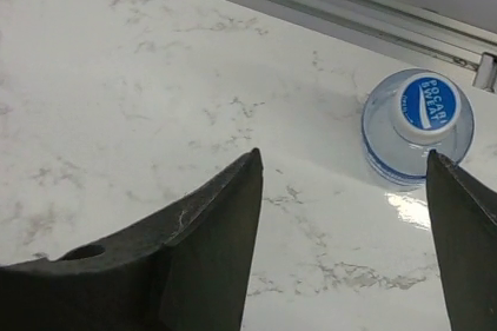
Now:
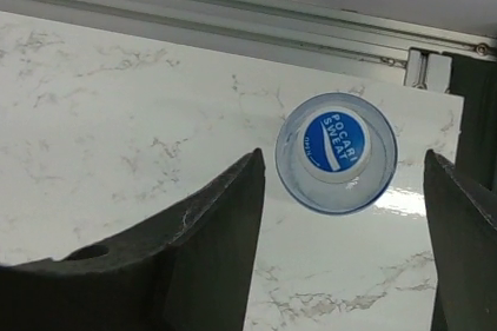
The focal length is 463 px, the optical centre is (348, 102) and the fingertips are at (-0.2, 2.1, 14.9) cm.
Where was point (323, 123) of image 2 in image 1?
[421, 86]
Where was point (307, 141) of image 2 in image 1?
[405, 99]
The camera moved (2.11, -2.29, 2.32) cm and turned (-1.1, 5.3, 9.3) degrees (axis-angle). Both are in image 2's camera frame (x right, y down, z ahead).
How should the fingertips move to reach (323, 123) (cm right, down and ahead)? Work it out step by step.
In image 1: (421, 86)
Lens distortion: small
Corrected for the turn = (421, 86) rotated by (1.1, -5.3, -9.3) degrees = (374, 69)
Parallax in y = 69 - 123 = -54 px
Pixels from centre = 69 - 102 = -33 px
Depth = (focal length · move down - pixels from centre · move ahead) / parallax = (463 · (-2.29) - (-33) · 2.32) / (-54) = (-1060.27 - (-76.56)) / (-54) = -983.71 / (-54) = 18.2 cm
Right of the camera = (x - centre x) · depth / focal length = (323 - 348) · 18.2 / 463 = -1.0 cm
Down from the camera = (y - centre y) · depth / focal length = (123 - 102) · 18.2 / 463 = 0.8 cm
Offset = (right, down, depth) - fingertips = (-1.0, 0.8, 18.2) - (-0.2, 2.1, 14.9) = (-0.8, -1.3, 3.3) cm
Between the fingers? no
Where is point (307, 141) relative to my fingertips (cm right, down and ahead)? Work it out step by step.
In image 1: (405, 99)
Lens distortion: small
Corrected for the turn = (405, 99) rotated by (1.1, -5.3, -9.3) degrees = (360, 85)
Parallax in y = 85 - 141 = -56 px
Pixels from centre = 85 - 102 = -17 px
Depth = (focal length · move down - pixels from centre · move ahead) / parallax = (463 · (-2.29) - (-17) · 2.32) / (-56) = (-1060.27 - (-39.44)) / (-56) = -1020.83 / (-56) = 18.2 cm
Right of the camera = (x - centre x) · depth / focal length = (307 - 348) · 18.2 / 463 = -1.6 cm
Down from the camera = (y - centre y) · depth / focal length = (141 - 102) · 18.2 / 463 = 1.5 cm
Offset = (right, down, depth) - fingertips = (-1.6, 1.5, 18.2) - (-0.2, 2.1, 14.9) = (-1.4, -0.6, 3.3) cm
Between the fingers? no
